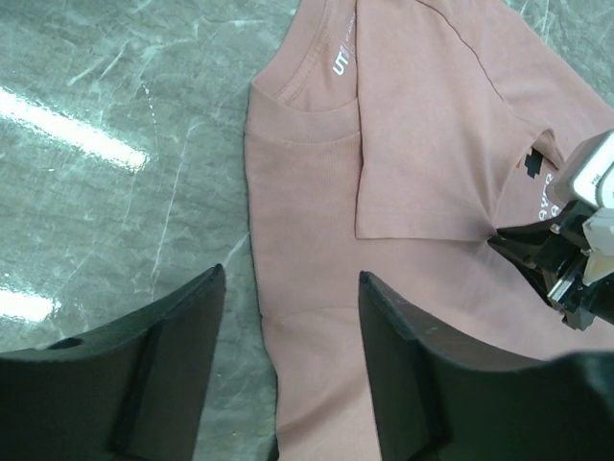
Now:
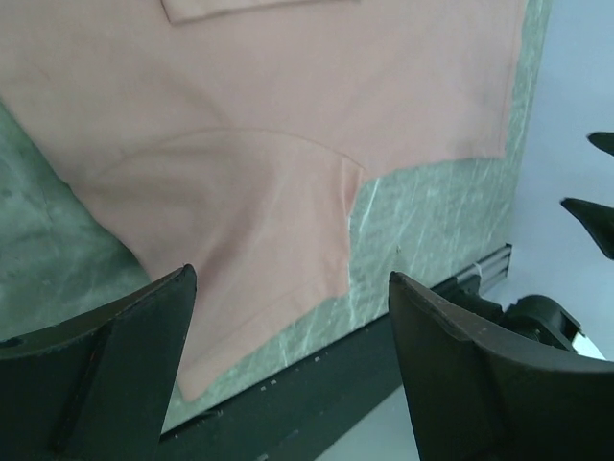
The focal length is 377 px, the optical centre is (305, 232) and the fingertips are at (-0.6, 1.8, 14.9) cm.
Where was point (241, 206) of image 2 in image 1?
[359, 371]
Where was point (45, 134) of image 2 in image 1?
[265, 284]
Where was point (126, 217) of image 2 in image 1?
[283, 350]
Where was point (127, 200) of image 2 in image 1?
[289, 338]
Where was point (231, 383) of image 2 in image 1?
out of view
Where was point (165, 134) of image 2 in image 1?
[328, 303]
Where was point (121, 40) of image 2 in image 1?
[325, 242]
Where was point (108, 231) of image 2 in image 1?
[268, 356]
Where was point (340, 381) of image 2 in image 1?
out of view
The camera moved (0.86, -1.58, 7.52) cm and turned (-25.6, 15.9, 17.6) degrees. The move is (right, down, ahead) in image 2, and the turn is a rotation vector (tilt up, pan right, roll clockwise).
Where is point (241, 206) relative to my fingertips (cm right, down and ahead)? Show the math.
In image 1: (359, 371)
Lens distortion: small, but the parallax is too slight for a reliable depth
Depth: about 24.1 cm
Right of the camera = (x - centre x) * depth / focal length = (241 - 305) * 24.1 / 377 = -4.1 cm
Down from the camera = (y - centre y) * depth / focal length = (206 - 232) * 24.1 / 377 = -1.7 cm
From the fingertips = (right, down, depth) - fingertips = (-4.1, -1.7, 24.1) - (-0.6, 1.8, 14.9) = (-3.5, -3.5, 9.2) cm
Between the fingers? no
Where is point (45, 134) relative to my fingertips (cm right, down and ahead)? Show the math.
In image 1: (265, 284)
Lens distortion: small
Corrected for the turn = (265, 284) rotated by (25.6, -15.9, -17.6) degrees = (142, 139)
Parallax in x = 142 - 45 = 97 px
Pixels from centre = 142 - 305 = -163 px
Depth = (focal length * move right - pixels from centre * move ahead) / parallax = (377 * 0.86 - (-163) * 7.52) / 97 = (324.22 - (-1225.76)) / 97 = 1549.98 / 97 = 16.0 cm
Right of the camera: about -11.2 cm
Down from the camera: about -4.2 cm
From the fingertips = (right, down, depth) - fingertips = (-11.2, -4.2, 16.0) - (-0.6, 1.8, 14.9) = (-10.6, -6.0, 1.1) cm
Between the fingers? no
